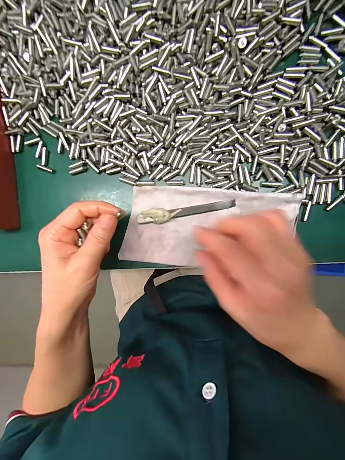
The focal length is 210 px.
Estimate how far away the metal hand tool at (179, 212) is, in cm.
23.6
